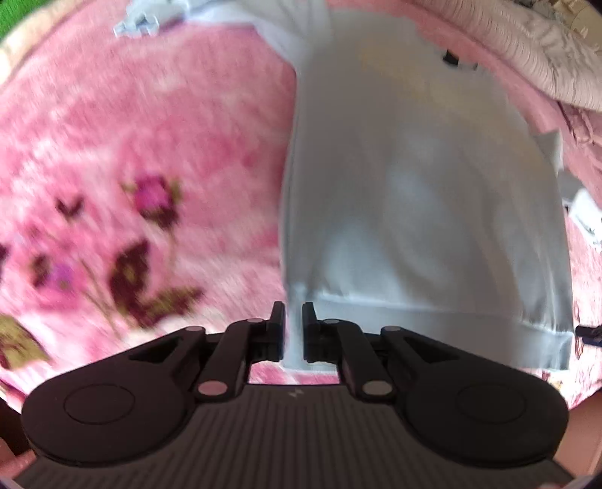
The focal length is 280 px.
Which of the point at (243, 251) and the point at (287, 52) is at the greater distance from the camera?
The point at (287, 52), it's more distant.
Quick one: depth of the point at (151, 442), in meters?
Estimated at 0.038 m.
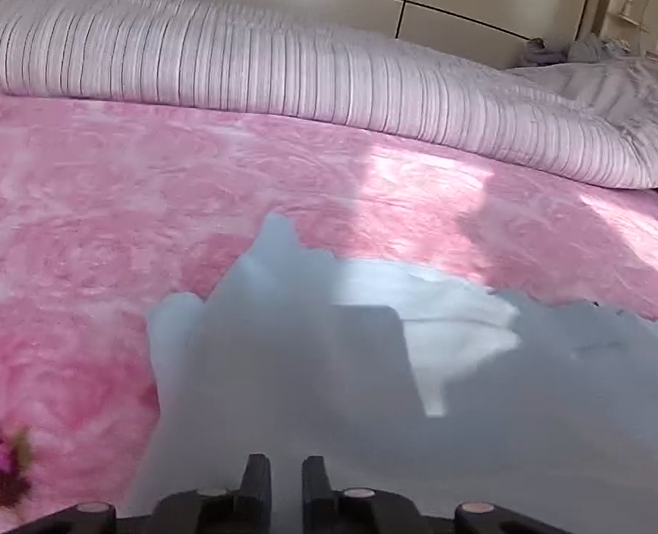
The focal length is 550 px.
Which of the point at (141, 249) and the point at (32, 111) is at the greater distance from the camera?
The point at (32, 111), it's more distant.
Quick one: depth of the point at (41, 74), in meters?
Estimated at 0.633 m.
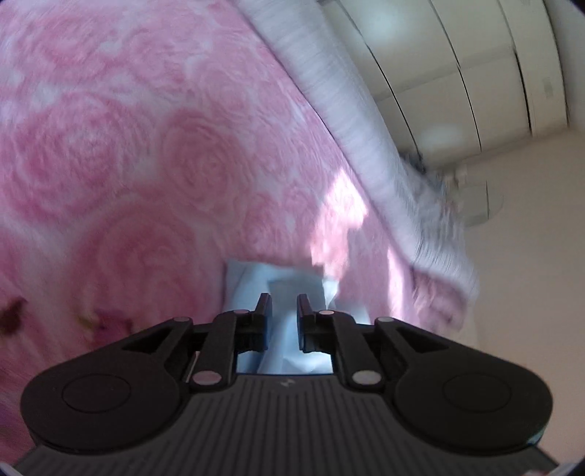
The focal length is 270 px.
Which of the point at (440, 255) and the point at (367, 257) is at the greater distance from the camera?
The point at (440, 255), it's more distant.
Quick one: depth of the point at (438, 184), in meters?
Estimated at 1.737 m.
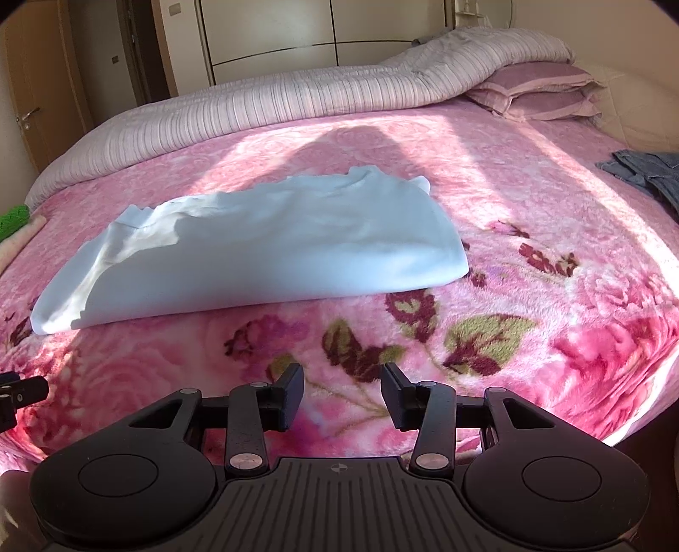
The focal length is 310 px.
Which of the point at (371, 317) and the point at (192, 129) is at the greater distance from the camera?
The point at (192, 129), it's more distant.
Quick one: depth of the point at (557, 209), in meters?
Estimated at 0.343 m.
